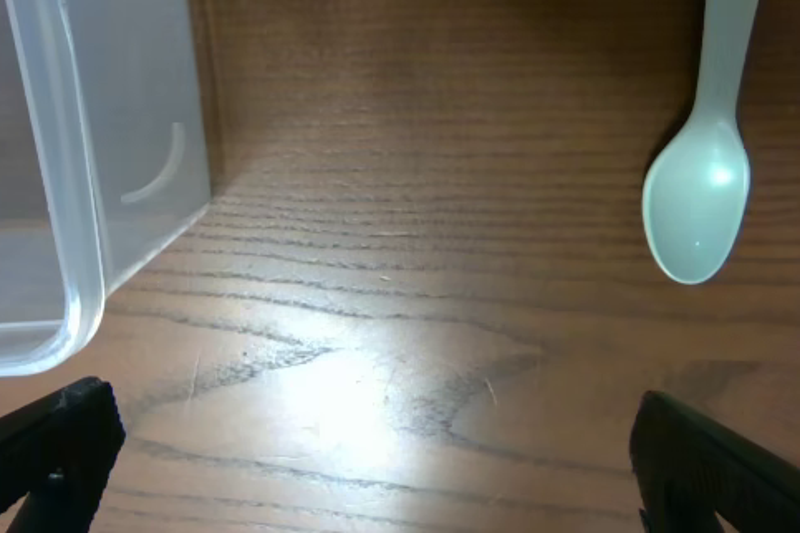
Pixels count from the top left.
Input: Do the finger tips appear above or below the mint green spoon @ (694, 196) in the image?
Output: below
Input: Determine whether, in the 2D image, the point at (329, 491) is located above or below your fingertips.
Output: below
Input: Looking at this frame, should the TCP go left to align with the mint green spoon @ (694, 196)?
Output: no
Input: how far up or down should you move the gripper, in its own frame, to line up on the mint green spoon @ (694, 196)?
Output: 0.8 cm up
